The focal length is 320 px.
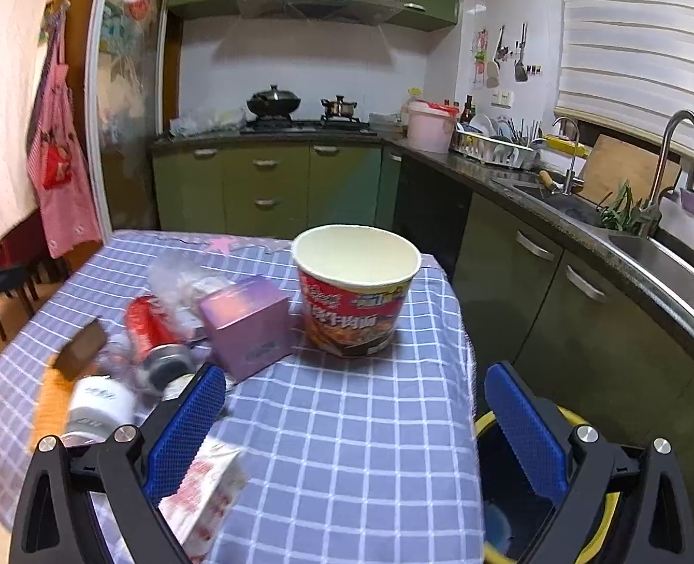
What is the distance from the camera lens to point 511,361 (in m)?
0.72

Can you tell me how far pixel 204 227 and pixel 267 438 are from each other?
164.8cm

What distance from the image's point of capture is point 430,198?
1132 mm

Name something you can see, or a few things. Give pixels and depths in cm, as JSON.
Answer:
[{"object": "instant-noodle cup", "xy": [354, 295], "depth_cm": 28.7}]

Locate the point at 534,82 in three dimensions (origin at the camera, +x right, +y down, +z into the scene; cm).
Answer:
(85.9, -91.5, 106.7)

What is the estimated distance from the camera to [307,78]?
1757 millimetres

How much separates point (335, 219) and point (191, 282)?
1498 mm

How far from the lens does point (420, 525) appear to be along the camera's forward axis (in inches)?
7.03

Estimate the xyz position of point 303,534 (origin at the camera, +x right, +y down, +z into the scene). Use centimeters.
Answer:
(-3.1, 17.6, 17.0)

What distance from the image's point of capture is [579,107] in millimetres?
925

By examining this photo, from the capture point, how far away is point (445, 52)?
5.132 ft

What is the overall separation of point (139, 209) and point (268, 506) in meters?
1.56

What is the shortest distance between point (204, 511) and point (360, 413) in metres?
0.16

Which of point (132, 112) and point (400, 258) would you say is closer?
point (400, 258)

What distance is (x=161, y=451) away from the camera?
63 mm

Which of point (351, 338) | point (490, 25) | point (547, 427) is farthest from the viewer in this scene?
point (490, 25)

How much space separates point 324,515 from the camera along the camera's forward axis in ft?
0.61

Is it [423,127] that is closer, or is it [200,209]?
[423,127]
